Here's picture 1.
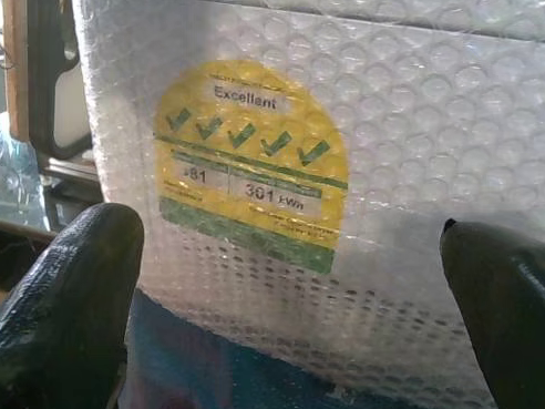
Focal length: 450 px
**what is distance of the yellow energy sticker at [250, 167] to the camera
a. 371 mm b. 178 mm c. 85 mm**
b

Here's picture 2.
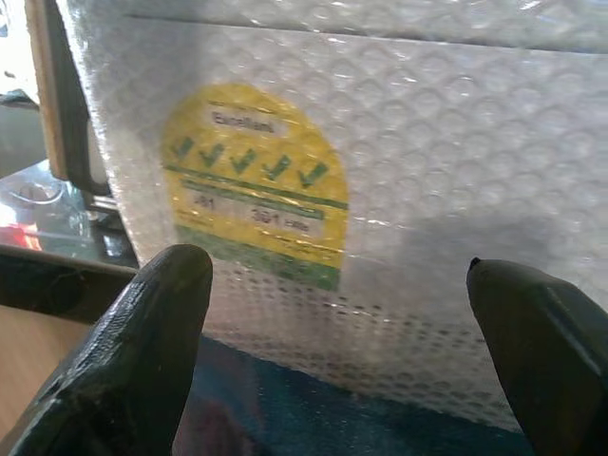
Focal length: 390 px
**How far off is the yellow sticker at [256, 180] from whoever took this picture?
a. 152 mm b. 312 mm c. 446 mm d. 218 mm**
a

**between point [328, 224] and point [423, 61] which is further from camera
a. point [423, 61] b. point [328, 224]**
b

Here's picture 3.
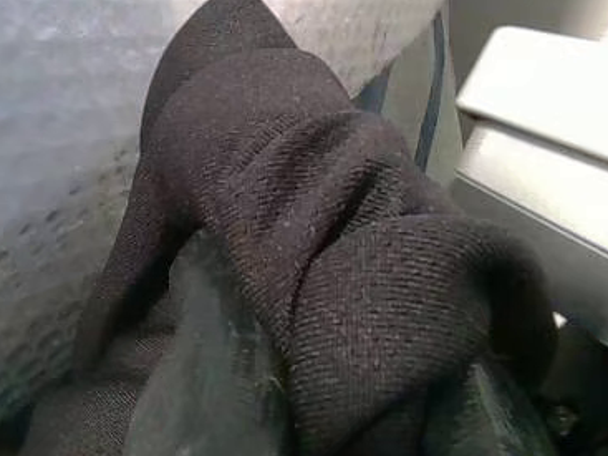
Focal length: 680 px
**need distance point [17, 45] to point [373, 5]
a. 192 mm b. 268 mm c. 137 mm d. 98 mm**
c

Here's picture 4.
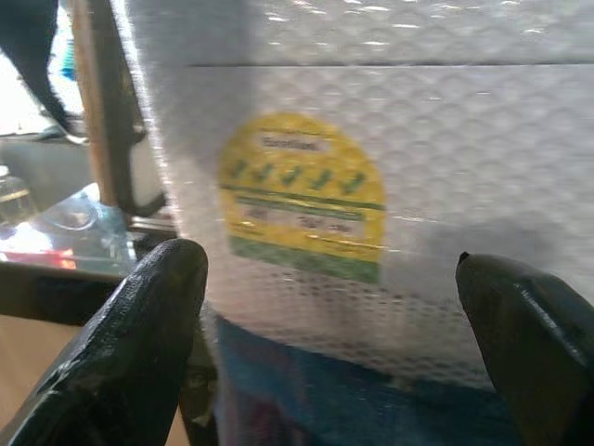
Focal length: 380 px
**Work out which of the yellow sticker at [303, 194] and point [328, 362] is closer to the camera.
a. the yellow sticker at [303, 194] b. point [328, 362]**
a

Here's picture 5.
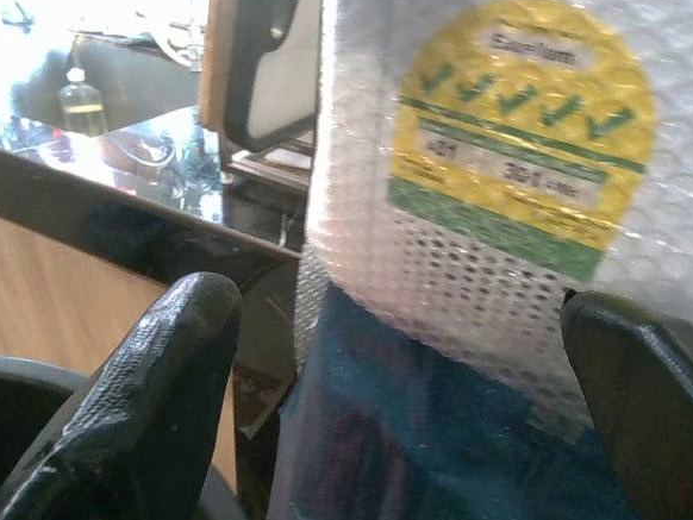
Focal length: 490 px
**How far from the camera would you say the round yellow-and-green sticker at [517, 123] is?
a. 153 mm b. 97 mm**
a

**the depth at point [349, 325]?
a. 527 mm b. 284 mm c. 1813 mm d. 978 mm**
b

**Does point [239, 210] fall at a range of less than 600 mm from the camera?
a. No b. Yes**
b

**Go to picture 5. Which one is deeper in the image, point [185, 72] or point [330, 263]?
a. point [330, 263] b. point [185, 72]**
b

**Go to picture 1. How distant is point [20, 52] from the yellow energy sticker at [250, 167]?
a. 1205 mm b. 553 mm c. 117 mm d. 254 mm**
d

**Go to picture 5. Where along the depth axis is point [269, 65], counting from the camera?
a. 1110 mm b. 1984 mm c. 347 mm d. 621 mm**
c

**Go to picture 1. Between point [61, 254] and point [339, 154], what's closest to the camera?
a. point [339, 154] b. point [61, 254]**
b

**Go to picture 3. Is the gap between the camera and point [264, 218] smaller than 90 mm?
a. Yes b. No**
a

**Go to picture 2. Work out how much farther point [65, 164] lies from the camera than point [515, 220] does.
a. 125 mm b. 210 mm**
b

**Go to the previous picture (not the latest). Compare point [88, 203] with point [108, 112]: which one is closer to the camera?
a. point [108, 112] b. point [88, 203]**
a

